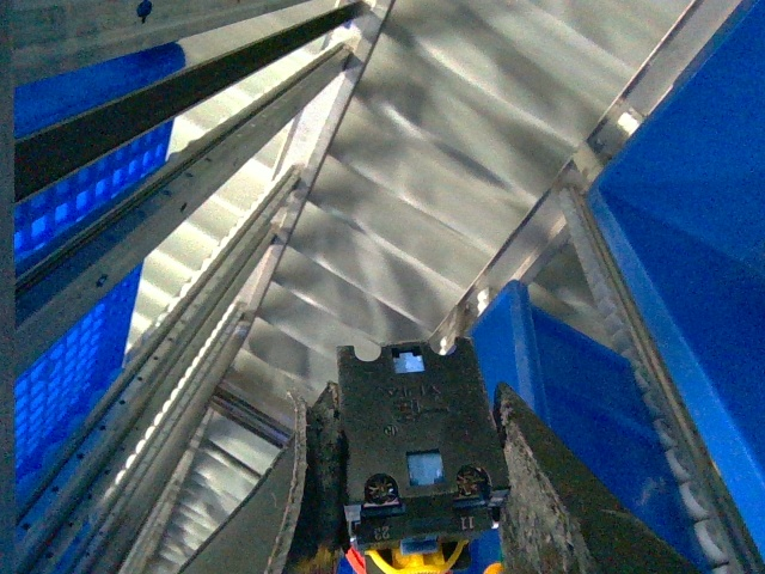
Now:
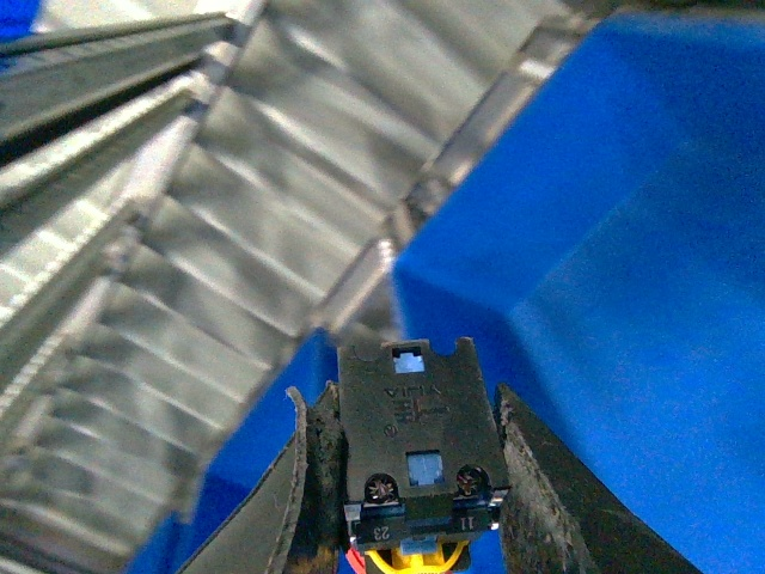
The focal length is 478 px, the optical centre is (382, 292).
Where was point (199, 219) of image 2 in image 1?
[360, 177]
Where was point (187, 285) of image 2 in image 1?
[348, 249]
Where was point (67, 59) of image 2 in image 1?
out of view
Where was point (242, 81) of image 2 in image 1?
[400, 25]
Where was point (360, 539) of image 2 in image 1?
on the gripper
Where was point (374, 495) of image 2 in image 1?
moved
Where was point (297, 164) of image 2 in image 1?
[460, 111]
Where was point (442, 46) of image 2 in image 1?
out of view
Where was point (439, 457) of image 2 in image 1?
moved
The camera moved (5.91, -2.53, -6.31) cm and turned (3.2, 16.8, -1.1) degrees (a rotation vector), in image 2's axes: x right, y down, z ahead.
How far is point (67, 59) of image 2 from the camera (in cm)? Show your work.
Match in image 1: out of view, so can't triangulate
Depth by eye ≈ 30.9 cm
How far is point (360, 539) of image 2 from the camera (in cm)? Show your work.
Match in image 1: it moves with the camera, so can't triangulate
Depth by eye ≈ 8.2 cm
